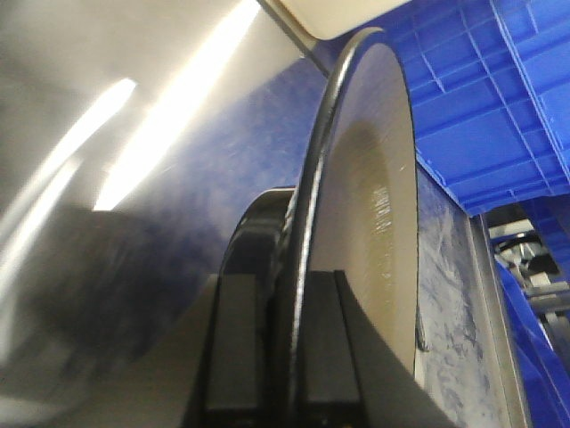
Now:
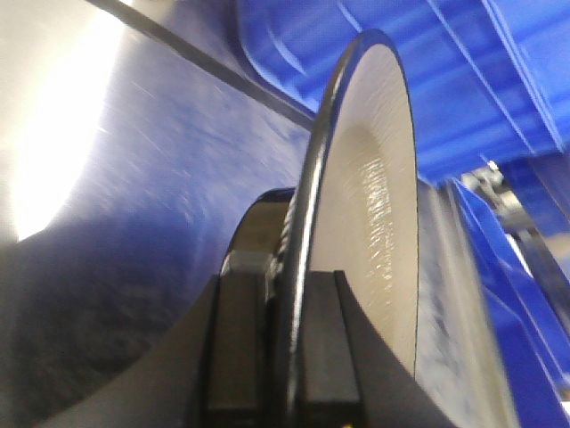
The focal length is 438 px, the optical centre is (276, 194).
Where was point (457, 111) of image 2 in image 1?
[493, 146]
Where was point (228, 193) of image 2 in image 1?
hidden
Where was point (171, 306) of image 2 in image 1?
hidden
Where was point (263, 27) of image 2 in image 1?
hidden
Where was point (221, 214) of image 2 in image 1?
hidden
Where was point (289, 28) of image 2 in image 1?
hidden
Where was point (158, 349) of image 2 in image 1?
on the gripper
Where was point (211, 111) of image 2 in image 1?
hidden
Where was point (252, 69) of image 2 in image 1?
hidden
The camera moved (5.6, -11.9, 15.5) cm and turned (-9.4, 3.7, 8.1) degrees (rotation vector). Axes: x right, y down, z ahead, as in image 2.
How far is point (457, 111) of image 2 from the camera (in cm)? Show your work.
In image 1: (493, 146)
Lens distortion: small
Without the rotation = (493, 146) rotated by (9.4, -3.7, -8.1) degrees = (452, 45)
Parallax in y = 45 − 111 = -66 px
Pixels from centre = 45 − 194 = -149 px
Depth = (focal length × move down − pixels from centre × move ahead) ÷ parallax = (438 × (-11.9) − (-149) × 15.5) ÷ (-66) = (-5212.2 − (-2309.5)) ÷ (-66) = -2902.7 ÷ (-66) = 44.0 cm
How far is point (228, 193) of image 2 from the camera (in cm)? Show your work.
In image 1: hidden, so can't triangulate
Estimated depth ≈ 27.4 cm
